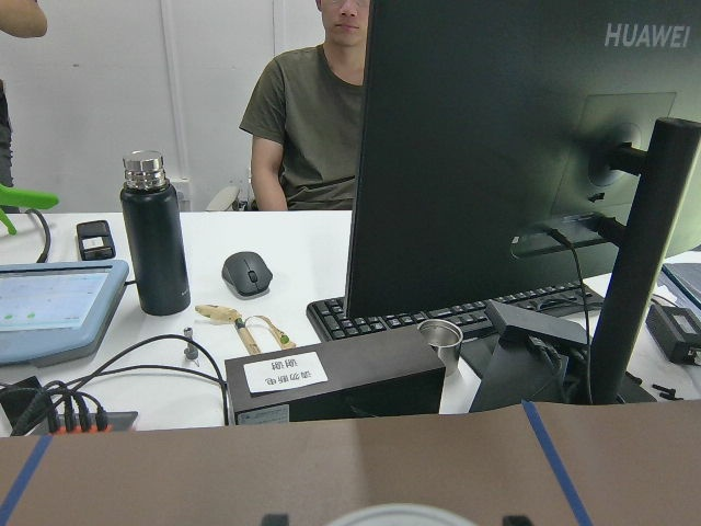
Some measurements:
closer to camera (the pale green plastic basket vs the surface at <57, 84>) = pale green plastic basket not visible
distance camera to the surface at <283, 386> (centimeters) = 51.3
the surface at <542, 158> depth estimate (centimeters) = 47.3
